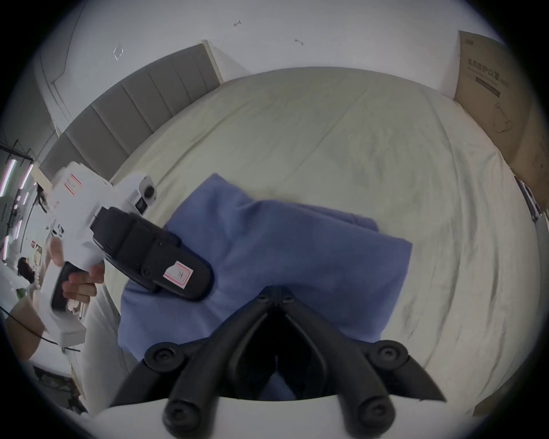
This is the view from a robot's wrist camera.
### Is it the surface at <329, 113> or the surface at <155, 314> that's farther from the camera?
The surface at <329, 113> sits farther back.

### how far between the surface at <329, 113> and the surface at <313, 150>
approx 5.1 inches

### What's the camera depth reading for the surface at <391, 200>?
5.7 inches, roughly.

